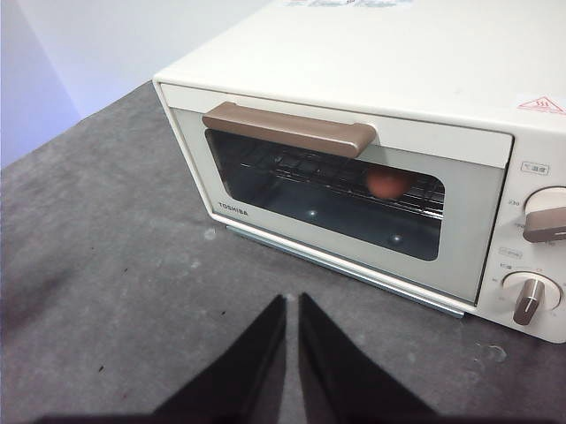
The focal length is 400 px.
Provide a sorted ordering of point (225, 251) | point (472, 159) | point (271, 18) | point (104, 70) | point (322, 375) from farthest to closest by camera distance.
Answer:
point (104, 70)
point (225, 251)
point (271, 18)
point (472, 159)
point (322, 375)

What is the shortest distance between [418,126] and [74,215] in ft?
1.631

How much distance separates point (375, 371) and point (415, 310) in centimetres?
31.2

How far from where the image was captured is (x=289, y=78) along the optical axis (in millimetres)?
304

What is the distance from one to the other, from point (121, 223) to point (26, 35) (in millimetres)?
945

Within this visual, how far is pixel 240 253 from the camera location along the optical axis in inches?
17.94

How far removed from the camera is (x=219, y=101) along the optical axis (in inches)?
12.89

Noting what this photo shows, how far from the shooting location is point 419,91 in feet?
0.842

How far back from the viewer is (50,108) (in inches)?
49.30

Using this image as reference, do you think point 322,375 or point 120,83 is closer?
point 322,375

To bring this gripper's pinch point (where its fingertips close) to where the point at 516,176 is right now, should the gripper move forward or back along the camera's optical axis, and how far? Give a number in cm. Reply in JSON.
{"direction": "forward", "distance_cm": 10.7}

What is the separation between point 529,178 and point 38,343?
0.457 metres

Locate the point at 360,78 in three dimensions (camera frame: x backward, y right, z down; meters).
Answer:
(-0.285, 0.050, -0.095)

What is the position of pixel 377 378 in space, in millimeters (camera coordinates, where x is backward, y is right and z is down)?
(-76, 17, 32)

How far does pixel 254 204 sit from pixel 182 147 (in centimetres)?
9.2

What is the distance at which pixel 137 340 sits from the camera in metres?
0.391

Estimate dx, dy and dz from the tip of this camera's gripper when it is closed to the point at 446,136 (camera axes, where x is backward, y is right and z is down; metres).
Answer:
(-0.116, 0.092, -0.074)

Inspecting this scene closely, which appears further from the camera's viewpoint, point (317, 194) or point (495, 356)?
point (317, 194)

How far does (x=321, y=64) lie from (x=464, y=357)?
0.866ft

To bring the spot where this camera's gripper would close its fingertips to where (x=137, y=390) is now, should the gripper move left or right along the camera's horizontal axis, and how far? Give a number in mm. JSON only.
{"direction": "left", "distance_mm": 135}

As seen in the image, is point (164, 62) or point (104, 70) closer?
point (164, 62)

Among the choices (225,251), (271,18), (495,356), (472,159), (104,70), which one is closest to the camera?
(472,159)

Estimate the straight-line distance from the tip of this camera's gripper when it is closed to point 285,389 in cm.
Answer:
24.2

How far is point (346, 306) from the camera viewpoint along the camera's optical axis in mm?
383

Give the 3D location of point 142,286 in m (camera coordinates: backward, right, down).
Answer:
(-0.442, -0.163, 0.084)

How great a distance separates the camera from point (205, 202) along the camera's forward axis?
0.450 m

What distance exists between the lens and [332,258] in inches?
15.32
